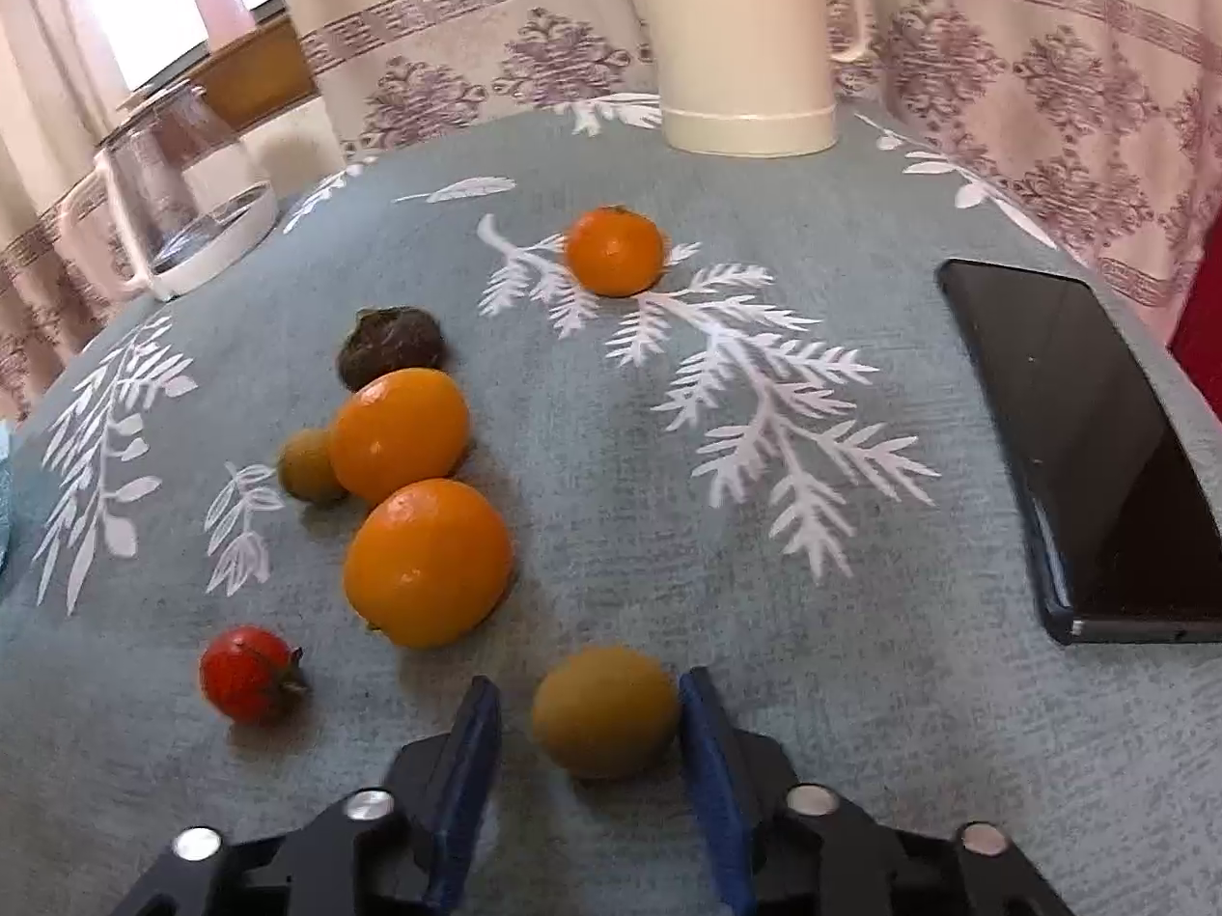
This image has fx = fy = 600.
Q1. If the red tomato at (248, 672) were nudged slightly leftward in the image, would it get farther sideways from the phone?
A1. yes

Q2. If you crop this photo from the bottom edge upward, is the phone the last of the two to be cut away, compared with the brownish-yellow fruit at (607, 707)?
A2. yes

Q3. A vertical partition drawn in the image halfway between the tangerine at (430, 559) and the phone splits the picture in two. Which part holds the phone: right or left?
A3. right

Q4. If air were blown at the small brownish-green fruit at (307, 476) from the photo's middle outward, which way would the small brownish-green fruit at (307, 476) be pushed, right or left?
A4. left

Q5. To get the small brownish-green fruit at (307, 476) sharp after focusing on the brownish-yellow fruit at (607, 707), would the focus have to move farther out?
A5. yes

Q6. Sweeping across the picture rightward, which of the brownish-yellow fruit at (607, 707) or the small brownish-green fruit at (307, 476) gets touched last?
A6. the brownish-yellow fruit

